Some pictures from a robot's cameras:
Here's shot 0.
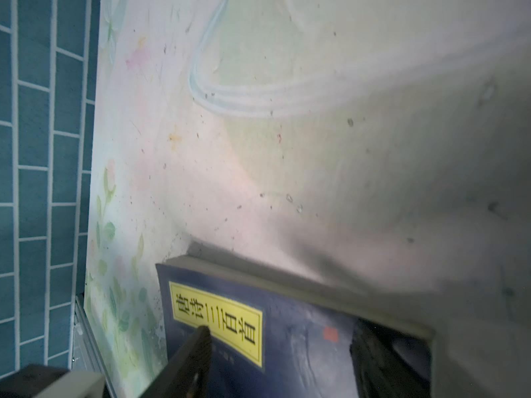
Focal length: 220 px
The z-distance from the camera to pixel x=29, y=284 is 45.0 cm.
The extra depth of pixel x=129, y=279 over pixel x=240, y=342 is 16.6 cm.
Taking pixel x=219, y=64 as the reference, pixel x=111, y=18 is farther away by 16.2 cm.
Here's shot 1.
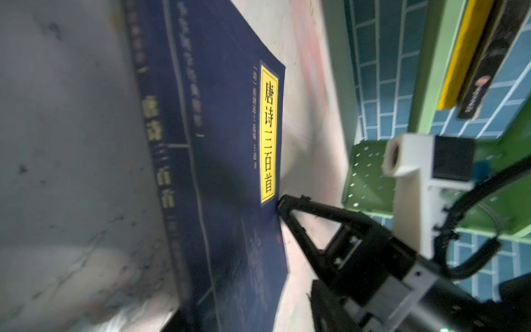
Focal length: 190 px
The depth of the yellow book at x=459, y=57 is 15.1 cm.
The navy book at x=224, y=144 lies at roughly 10.0 cm from the camera.
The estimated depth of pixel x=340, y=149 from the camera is 42.0 cm.
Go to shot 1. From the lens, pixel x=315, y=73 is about 25.0 cm away.
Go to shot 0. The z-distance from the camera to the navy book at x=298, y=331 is 10.6 cm.
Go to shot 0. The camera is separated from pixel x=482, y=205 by 7.3 cm.
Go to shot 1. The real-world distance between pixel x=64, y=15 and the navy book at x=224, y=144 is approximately 6.9 cm.
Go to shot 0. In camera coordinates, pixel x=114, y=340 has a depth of 33.9 cm.
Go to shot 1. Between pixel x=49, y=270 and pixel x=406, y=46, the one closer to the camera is pixel x=49, y=270.
